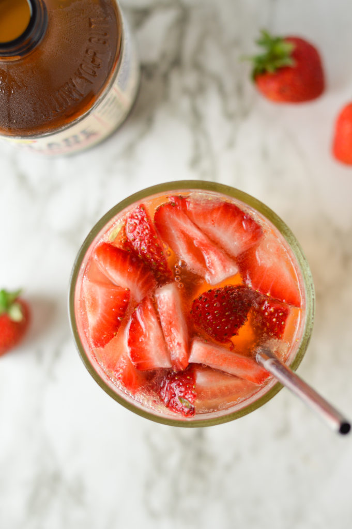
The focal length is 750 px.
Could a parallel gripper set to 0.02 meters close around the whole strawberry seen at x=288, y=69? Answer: no
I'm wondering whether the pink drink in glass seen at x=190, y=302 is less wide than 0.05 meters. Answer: no
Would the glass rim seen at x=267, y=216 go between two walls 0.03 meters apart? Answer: no
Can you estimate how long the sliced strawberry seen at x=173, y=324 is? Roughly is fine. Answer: That's around 0.03 meters.
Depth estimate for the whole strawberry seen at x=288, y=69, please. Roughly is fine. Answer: I'd say 0.30 meters.
